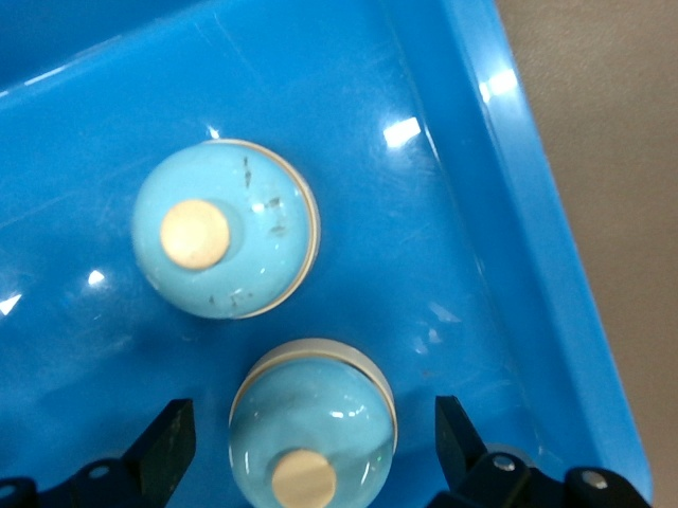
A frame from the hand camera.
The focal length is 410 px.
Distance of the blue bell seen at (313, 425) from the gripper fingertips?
3.2 centimetres.
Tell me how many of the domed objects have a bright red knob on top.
None of them do, as the knobs on both domed objects are cream-coloured.
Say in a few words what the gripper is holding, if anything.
Nothing, it's empty
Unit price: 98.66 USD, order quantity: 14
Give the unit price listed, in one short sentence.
The unit price is 98.66 USD.
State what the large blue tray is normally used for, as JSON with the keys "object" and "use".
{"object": "blue tray", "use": "holding or carrying items"}
